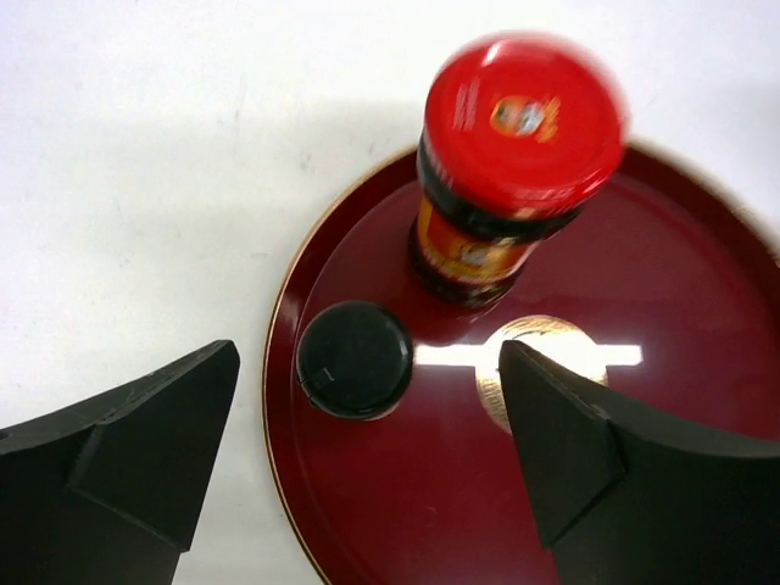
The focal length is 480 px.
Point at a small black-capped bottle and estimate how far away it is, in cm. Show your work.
Position in the image: (356, 350)
Endpoints: (354, 301), (354, 418)
Size in the image = 418 − 301 = 117 px
Real size ≈ 4.0 cm
Distance from the camera = focal length × real size ÷ size in the image = 480 × 4.0 ÷ 117 = 16.4 cm
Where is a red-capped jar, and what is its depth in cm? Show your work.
Position in the image: (521, 143)
Endpoints: (427, 100), (566, 222)
Size in the image = √((566 − 427)² + (222 − 100)²) = 185 px
Real size ≈ 6.2 cm
Distance from the camera = focal length × real size ÷ size in the image = 480 × 6.2 ÷ 185 = 16.1 cm
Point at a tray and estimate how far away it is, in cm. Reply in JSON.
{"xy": [653, 293], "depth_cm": 27.9}
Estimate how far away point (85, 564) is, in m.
0.077
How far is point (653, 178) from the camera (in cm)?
28.6
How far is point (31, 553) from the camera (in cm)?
6.6
